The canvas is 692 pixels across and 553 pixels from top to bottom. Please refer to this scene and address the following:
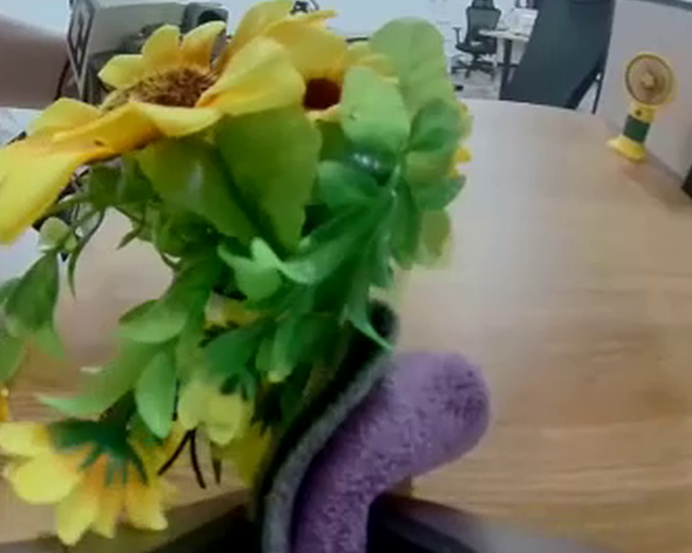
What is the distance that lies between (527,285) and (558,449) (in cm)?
11.2

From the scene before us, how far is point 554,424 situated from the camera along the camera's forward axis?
136mm

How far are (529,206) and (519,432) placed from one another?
21.9 cm

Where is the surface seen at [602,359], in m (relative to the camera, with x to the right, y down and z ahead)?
(0.156, 0.043, 0.161)

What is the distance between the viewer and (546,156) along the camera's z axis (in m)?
0.367

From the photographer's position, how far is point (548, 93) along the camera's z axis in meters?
0.744

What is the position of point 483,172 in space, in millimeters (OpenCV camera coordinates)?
(148, -114, 331)

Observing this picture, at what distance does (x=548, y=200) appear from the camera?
11.40 inches

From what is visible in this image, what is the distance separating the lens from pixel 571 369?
6.22 inches

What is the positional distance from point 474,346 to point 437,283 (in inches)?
2.09

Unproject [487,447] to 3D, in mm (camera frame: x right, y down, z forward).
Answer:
(70, 79, 132)

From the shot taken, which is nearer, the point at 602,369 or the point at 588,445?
the point at 588,445

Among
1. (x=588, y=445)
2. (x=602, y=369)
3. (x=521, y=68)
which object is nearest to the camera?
(x=588, y=445)

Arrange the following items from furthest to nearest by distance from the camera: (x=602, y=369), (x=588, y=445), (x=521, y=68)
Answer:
(x=521, y=68) > (x=602, y=369) > (x=588, y=445)

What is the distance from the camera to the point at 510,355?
16.8 centimetres

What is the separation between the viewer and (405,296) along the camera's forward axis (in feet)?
0.676

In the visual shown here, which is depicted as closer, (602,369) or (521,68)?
(602,369)

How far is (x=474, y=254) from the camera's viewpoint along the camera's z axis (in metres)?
0.233

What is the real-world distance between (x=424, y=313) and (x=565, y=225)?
6.83 inches

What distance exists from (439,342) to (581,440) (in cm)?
9.3

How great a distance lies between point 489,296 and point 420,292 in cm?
4.6

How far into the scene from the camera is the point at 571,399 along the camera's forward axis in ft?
0.476
